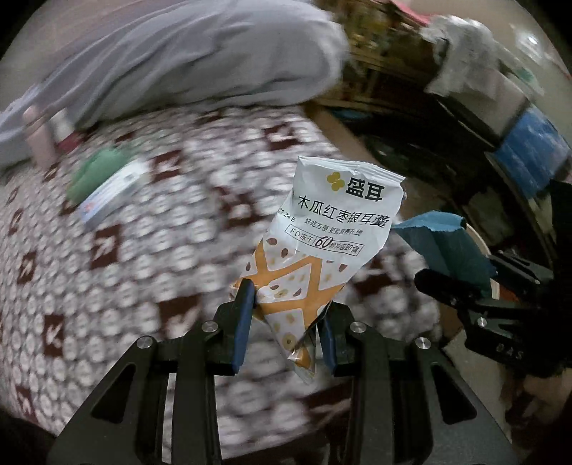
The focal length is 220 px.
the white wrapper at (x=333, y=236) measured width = 5.2 cm.
